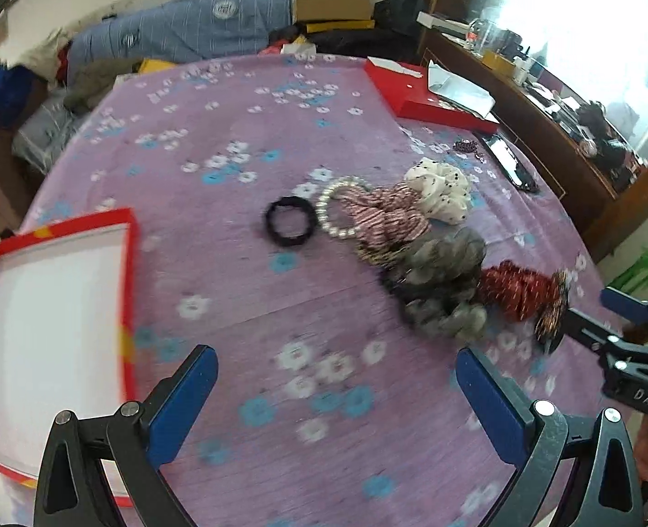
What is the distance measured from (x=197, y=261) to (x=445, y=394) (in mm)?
251

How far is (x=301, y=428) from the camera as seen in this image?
0.600ft

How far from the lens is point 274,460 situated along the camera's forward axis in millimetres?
167

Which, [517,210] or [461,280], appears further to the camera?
[517,210]

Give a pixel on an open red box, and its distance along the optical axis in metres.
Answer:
(130, 279), 0.210 metres

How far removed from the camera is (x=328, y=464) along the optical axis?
17.0 centimetres

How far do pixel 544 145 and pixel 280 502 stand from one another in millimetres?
829

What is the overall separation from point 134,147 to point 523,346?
0.563m

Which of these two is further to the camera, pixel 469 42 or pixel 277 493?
pixel 469 42

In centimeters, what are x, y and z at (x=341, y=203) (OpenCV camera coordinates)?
(1.9, -6.6, 30.3)

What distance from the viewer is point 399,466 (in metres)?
0.172

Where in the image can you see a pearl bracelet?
(324, 202)

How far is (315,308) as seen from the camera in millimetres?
236

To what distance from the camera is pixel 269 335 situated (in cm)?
21.8

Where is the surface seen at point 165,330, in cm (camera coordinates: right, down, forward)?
(-13.4, 5.6, 20.5)

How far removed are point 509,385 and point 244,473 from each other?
0.186m

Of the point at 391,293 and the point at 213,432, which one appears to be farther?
the point at 391,293

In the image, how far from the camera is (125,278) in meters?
0.196

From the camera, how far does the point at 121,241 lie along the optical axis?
9.20 inches

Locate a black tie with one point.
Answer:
(290, 241)
